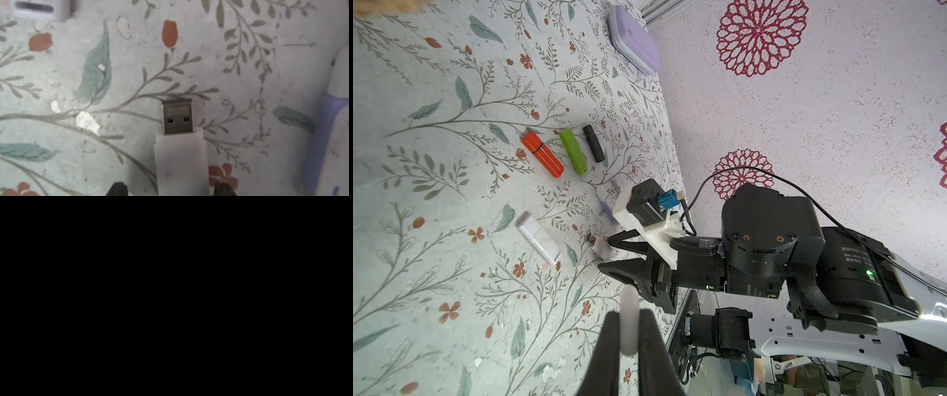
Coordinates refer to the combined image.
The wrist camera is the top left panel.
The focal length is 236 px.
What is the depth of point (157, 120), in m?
0.098
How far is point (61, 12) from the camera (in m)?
0.082
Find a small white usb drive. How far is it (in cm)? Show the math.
Position in the image: (181, 171)
Endpoints: (155, 163), (207, 158)
Apparent size = sqrt((207 - 155)^2 + (163 - 158)^2) = 52 px
True size: about 2.1 cm
Distance = focal length * true size / apparent size = 236 * 2.1 / 52 = 9.5 cm
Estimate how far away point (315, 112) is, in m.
0.098
